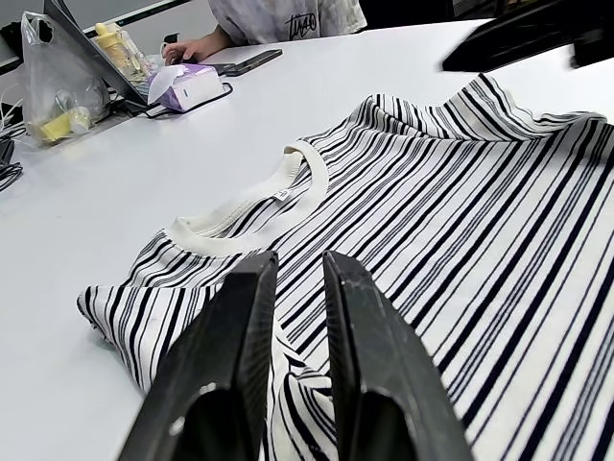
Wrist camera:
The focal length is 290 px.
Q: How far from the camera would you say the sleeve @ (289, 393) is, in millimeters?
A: roughly 129 mm
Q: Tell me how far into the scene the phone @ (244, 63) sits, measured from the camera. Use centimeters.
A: roughly 71.8 cm
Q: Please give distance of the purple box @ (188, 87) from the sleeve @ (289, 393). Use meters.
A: roughly 0.585 m
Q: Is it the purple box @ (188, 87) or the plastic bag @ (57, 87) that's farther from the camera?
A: the plastic bag
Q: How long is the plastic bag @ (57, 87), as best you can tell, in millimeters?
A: roughly 208 mm
